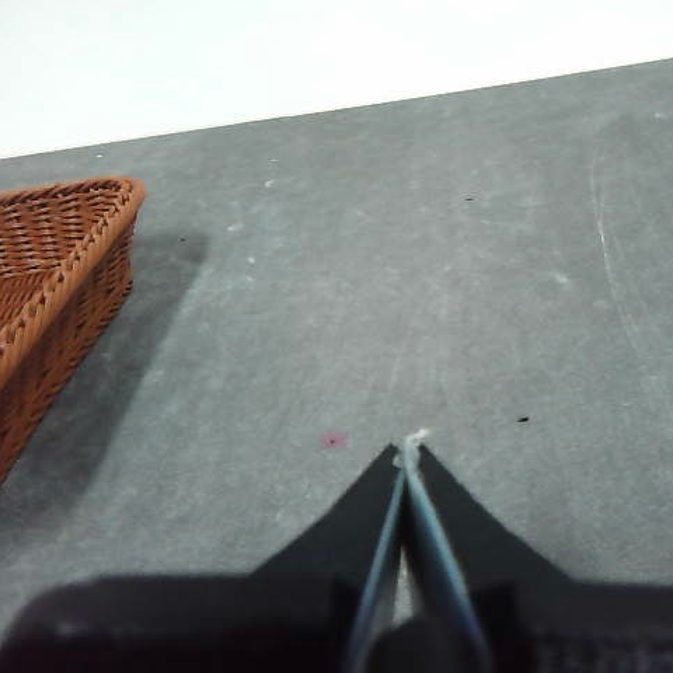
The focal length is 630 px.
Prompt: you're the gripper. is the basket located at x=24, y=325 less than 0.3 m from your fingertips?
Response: Yes.

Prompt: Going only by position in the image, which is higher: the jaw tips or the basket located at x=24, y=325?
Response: The basket located at x=24, y=325.

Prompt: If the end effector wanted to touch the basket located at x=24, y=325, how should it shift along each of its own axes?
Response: Left 0.178 m, down 0.029 m and forward 0.158 m.

